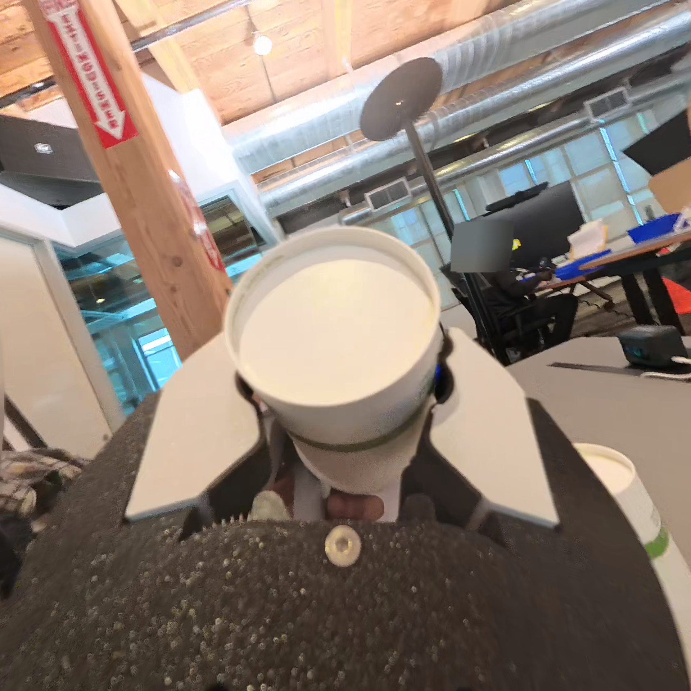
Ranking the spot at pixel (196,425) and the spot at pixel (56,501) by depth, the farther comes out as the spot at pixel (56,501).
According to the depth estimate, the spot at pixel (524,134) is 457.8 cm from the camera.
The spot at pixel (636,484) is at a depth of 16.5 cm.
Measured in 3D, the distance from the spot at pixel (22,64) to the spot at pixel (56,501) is 314.8 cm.
